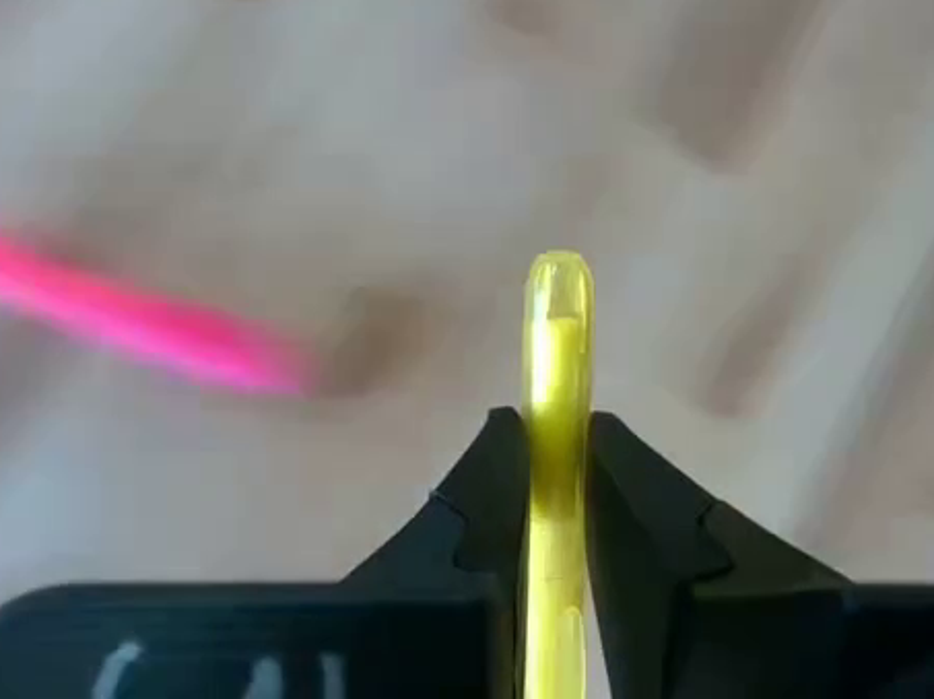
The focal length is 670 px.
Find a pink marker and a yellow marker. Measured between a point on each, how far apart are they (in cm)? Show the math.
Pink marker: at (178, 335), depth ≈ 15.6 cm
Yellow marker: at (559, 289), depth ≈ 9.4 cm
Offset across the image ≈ 8.4 cm
Depth offset = 15.6 − 9.4 = 6.2 cm
Total distance = √(offset across the image² + depth offset²) = √(8.4² + 6.2²) = 10.4 cm
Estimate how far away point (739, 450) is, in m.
0.210
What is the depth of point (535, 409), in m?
0.095
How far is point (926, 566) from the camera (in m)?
0.239
